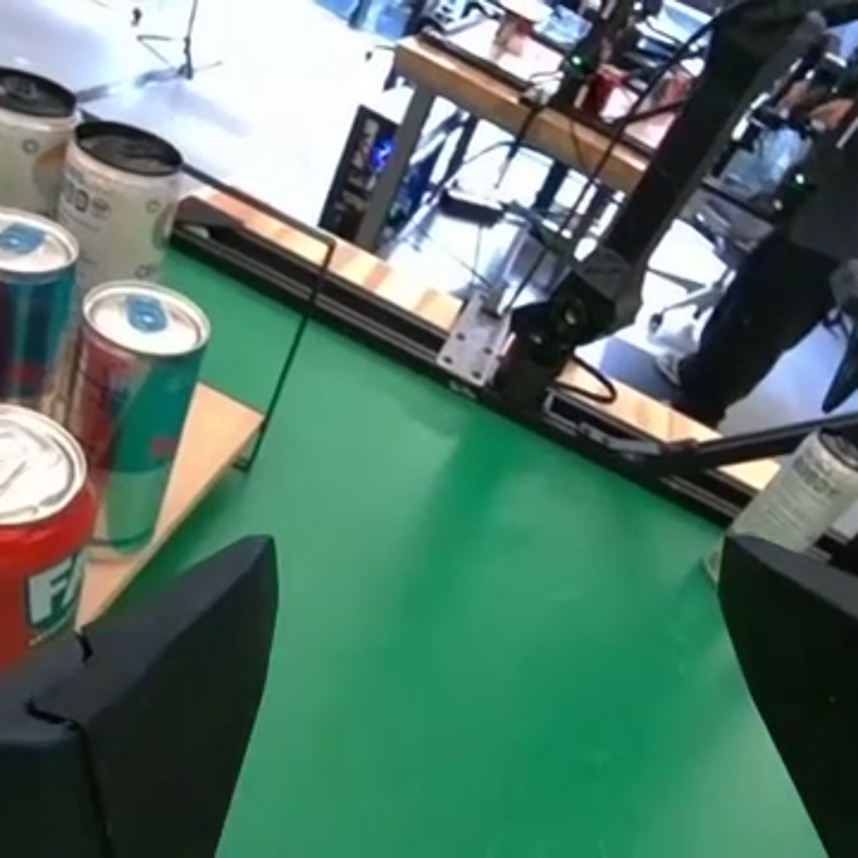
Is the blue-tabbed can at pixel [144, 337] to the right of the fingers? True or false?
false
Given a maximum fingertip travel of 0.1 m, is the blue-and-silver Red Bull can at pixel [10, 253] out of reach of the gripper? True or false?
true
